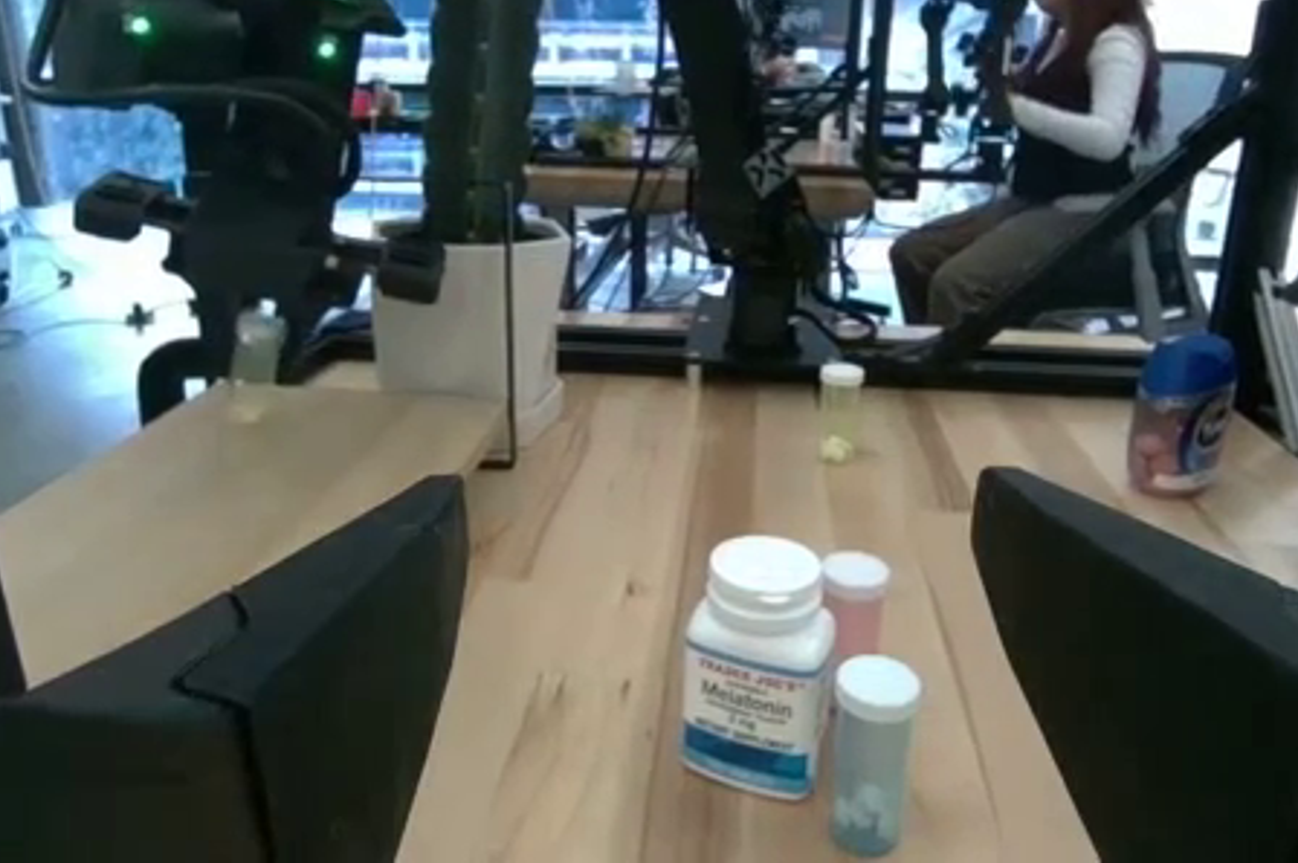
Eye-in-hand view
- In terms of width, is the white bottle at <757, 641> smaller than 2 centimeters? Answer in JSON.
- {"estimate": false}
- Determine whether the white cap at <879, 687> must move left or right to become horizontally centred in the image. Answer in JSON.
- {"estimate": "left"}
